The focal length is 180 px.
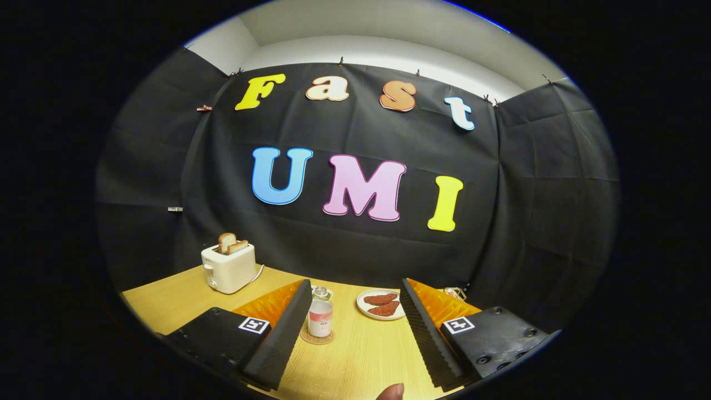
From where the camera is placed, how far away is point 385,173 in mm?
810

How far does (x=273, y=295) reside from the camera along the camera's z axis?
0.106 metres

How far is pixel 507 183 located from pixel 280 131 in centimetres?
127.0

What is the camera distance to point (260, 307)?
0.087 m

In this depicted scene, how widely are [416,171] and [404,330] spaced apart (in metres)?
0.749

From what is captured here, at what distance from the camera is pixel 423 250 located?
0.825 m

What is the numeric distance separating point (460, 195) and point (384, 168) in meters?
0.414

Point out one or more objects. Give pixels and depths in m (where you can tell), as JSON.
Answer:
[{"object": "glass cup", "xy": [321, 320]}, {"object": "white plate", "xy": [365, 307], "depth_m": 0.539}, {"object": "round coaster", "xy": [319, 341]}, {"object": "white toaster", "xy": [229, 268], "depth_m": 0.451}, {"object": "pale wooden table", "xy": [355, 355]}]

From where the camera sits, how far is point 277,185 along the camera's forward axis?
81.2 centimetres

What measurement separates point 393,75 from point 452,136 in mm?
552

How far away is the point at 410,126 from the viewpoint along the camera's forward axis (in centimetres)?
81.0

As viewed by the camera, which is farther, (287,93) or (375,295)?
(287,93)

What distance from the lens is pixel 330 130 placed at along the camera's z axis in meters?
0.803

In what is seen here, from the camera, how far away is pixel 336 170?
80.6 cm

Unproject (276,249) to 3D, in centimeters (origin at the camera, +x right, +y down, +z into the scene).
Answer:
(-42.3, 24.2, 82.4)

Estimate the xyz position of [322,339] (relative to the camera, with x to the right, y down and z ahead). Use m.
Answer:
(-0.096, 0.377, 0.328)

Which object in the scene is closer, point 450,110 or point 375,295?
point 375,295
